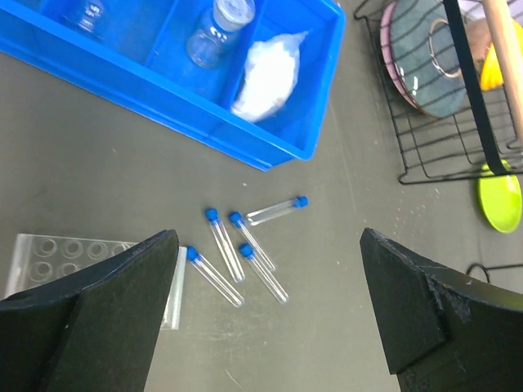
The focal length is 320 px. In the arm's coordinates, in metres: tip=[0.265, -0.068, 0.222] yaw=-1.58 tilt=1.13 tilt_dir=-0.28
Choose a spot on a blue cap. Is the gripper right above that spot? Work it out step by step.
Blue cap: at (246, 249)
Spot straight below the gripper: (170, 248)
Gap right in the picture ≈ 0.083 m
Gap up in the picture ≈ 0.000 m
Picture right, in the arm's axes = (cos(yaw), sin(yaw)) = (cos(-1.58), sin(-1.58)) = (-0.009, -1.000)
Picture up, in the arm's axes = (-sin(yaw), cos(yaw)) = (1.000, -0.009)
Move = gap right × picture right + gap up × picture up = 0.083 × (-0.009, -1.000) + 0.000 × (1.000, -0.009) = (-0.001, -0.083) m
Target = tip + move = (0.265, -0.068) + (-0.001, -0.083) = (0.264, -0.151) m
Length of the move = √((-0.001)² + (-0.083)²) = 0.083 m
Lined up (within 0.02 m)? 0.083 ≥ 0.02, so no
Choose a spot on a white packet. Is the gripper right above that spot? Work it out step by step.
White packet: at (273, 60)
Spot straight below the gripper: (170, 248)
Gap right in the picture ≈ 0.073 m
Gap up in the picture ≈ 0.186 m
Picture right, in the arm's axes = (cos(yaw), sin(yaw)) = (cos(-1.58), sin(-1.58)) = (-0.009, -1.000)
Picture up, in the arm's axes = (-sin(yaw), cos(yaw)) = (1.000, -0.009)
Move = gap right × picture right + gap up × picture up = 0.073 × (-0.009, -1.000) + 0.186 × (1.000, -0.009) = (0.185, -0.075) m
Target = tip + move = (0.265, -0.068) + (0.185, -0.075) = (0.450, -0.143) m
Length of the move = √(0.185² + (-0.075)²) = 0.200 m
Lined up (within 0.02 m)? 0.200 ≥ 0.02, so no
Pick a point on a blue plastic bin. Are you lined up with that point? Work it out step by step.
Blue plastic bin: at (139, 36)
Spot straight below the gripper: (170, 248)
Gap right in the picture ≈ -0.048 m
Gap up in the picture ≈ 0.222 m
Picture right, in the arm's axes = (cos(yaw), sin(yaw)) = (cos(-1.58), sin(-1.58)) = (-0.009, -1.000)
Picture up, in the arm's axes = (-sin(yaw), cos(yaw)) = (1.000, -0.009)
Move = gap right × picture right + gap up × picture up = -0.048 × (-0.009, -1.000) + 0.222 × (1.000, -0.009) = (0.222, 0.046) m
Target = tip + move = (0.265, -0.068) + (0.222, 0.046) = (0.487, -0.022) m
Length of the move = √(0.222² + 0.046²) = 0.227 m
Lined up (within 0.02 m)? 0.227 ≥ 0.02, so no
